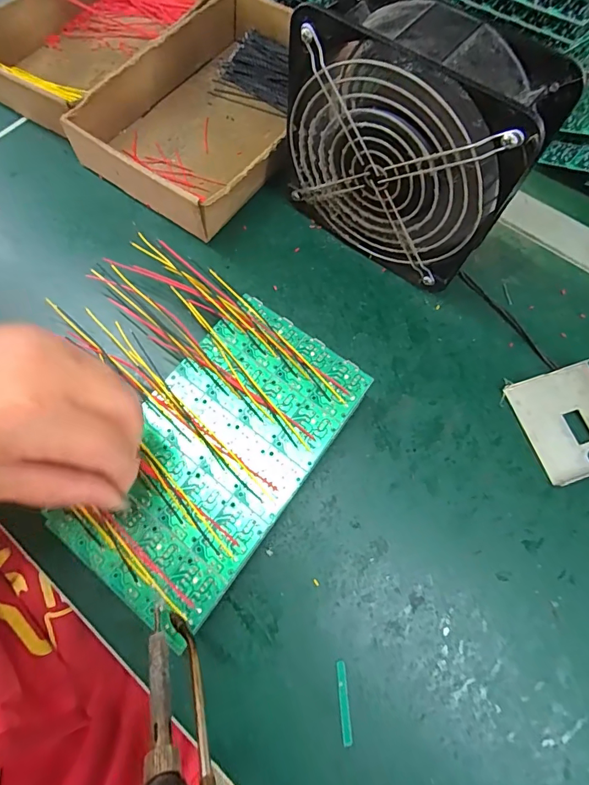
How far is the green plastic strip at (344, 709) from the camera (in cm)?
23.0
